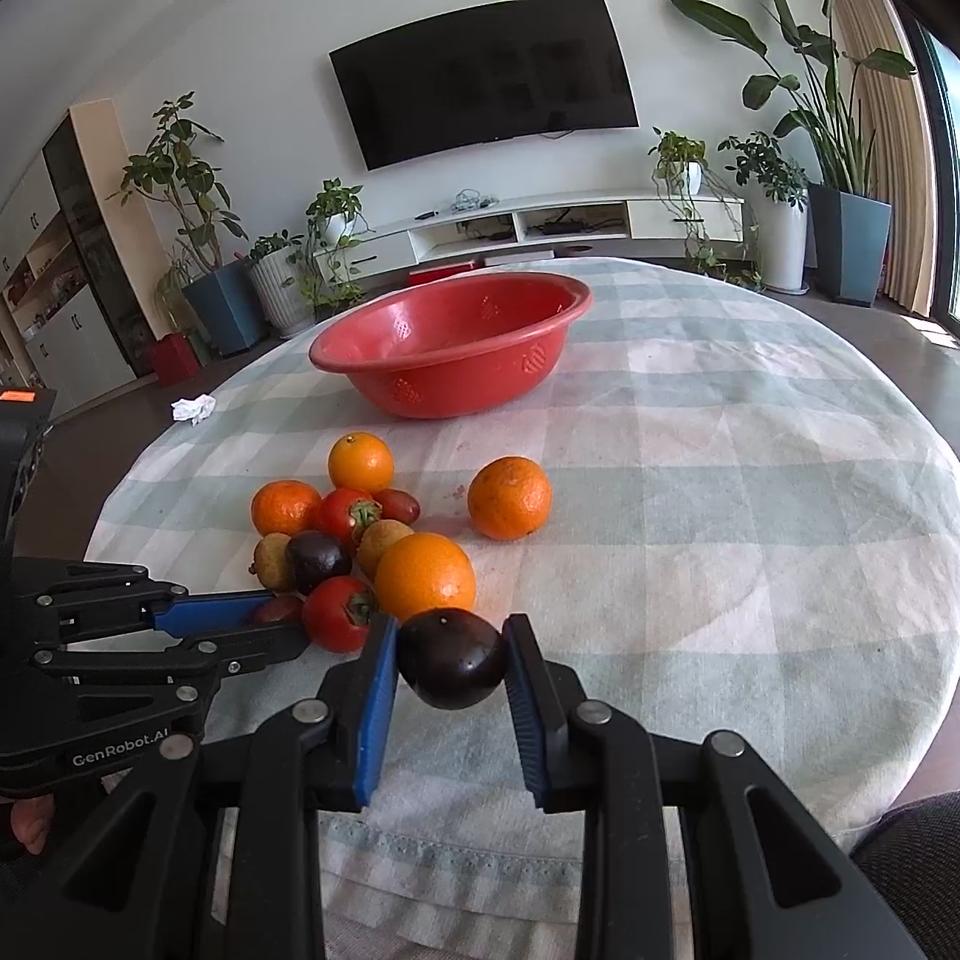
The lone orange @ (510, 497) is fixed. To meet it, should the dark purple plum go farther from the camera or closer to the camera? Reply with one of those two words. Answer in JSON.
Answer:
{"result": "farther"}
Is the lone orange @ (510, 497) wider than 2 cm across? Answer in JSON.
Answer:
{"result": true}
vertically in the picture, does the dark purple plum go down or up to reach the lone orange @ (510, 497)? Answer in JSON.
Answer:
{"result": "up"}
